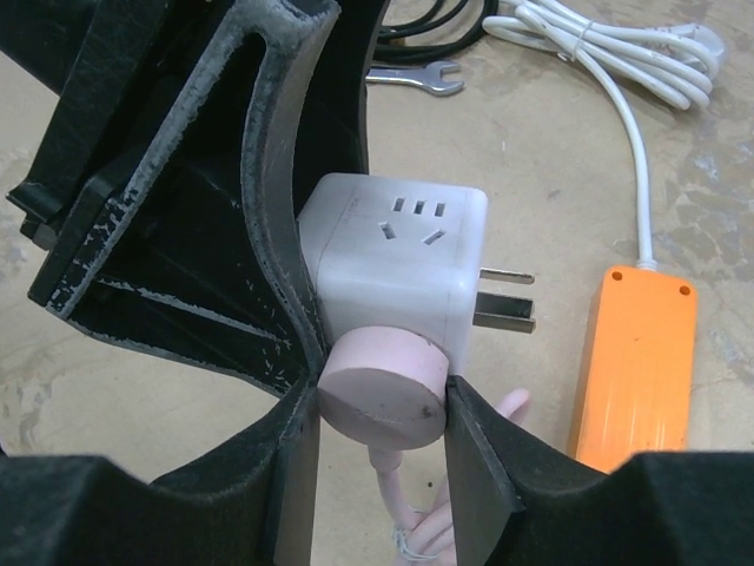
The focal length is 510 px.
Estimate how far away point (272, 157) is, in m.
0.09
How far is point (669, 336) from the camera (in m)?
0.27
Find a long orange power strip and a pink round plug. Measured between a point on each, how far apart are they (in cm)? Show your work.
Long orange power strip: at (633, 392), depth: about 25.9 cm
Pink round plug: at (383, 380), depth: about 12.6 cm
Gap in the image plane: about 12.8 cm
Depth gap = 25.9 - 12.6 = 13.3 cm
Total distance = sqrt(gap in the image plane^2 + depth gap^2) = sqrt(12.8^2 + 13.3^2) = 18.5 cm
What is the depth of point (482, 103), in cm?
39.1
